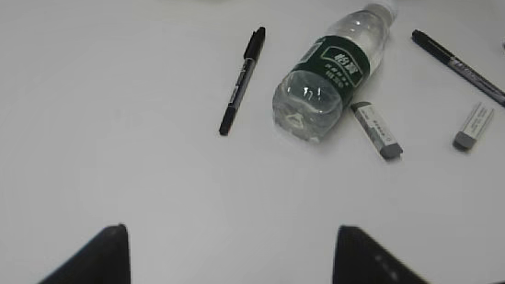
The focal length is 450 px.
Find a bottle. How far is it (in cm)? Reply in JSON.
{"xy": [311, 97], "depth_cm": 37.6}
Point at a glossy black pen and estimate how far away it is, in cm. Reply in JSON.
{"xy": [256, 42], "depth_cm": 46.2}
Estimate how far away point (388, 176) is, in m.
0.39
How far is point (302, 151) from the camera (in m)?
0.40
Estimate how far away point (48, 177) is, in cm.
38.1
